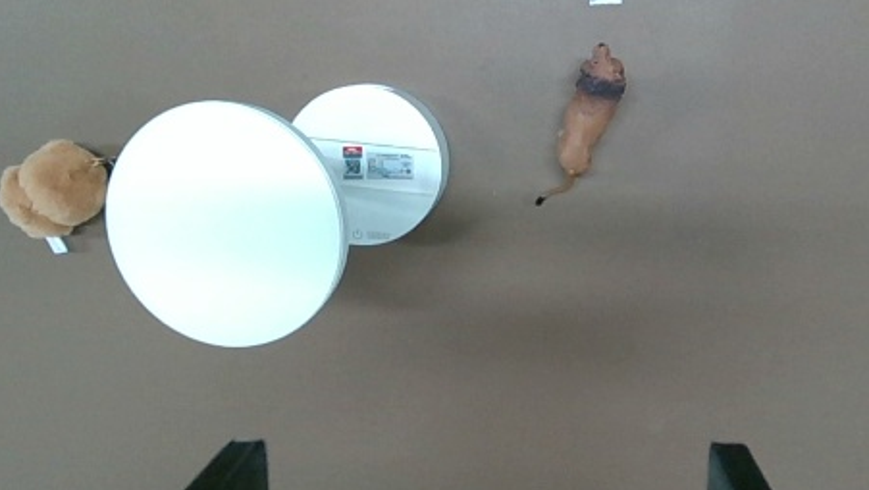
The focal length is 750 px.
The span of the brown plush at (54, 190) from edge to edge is 3.2 inches.
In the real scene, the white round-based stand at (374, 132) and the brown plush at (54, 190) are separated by 9.4 inches, point to point.
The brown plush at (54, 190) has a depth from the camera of 21.4 inches.
